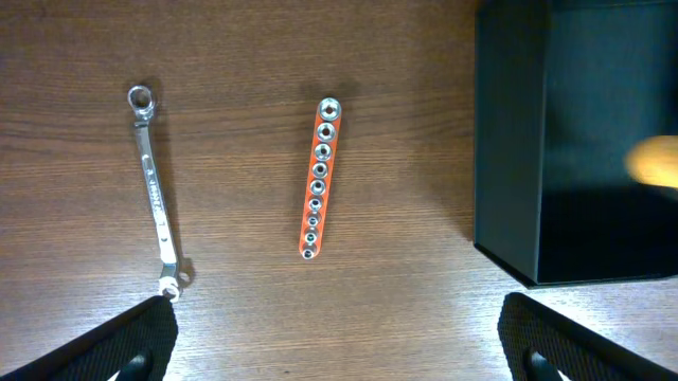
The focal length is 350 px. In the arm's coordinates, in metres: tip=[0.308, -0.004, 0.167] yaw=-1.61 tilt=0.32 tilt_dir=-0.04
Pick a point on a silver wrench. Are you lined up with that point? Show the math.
Silver wrench: pixel (140, 95)
Going straight down, the gripper lands at: (339, 204)
Error right in the picture: about -0.149 m
Error up in the picture: about 0.082 m
Picture right, in the arm's axes = (cos(yaw), sin(yaw)) = (cos(-1.61), sin(-1.61)) = (-0.039, -0.999)
Picture up, in the arm's axes = (-sin(yaw), cos(yaw)) = (0.999, -0.039)
Move = error right * picture right + error up * picture up = -0.149 * (-0.039, -0.999) + 0.082 * (0.999, -0.039) = (0.088, 0.146) m
Target = tip + move = (0.308, -0.004) + (0.088, 0.146) = (0.396, 0.142) m
Length of the move = sqrt(0.088^2 + 0.146^2) = 0.170 m
Lined up (within 0.02 m)? 0.170 >= 0.02, so no
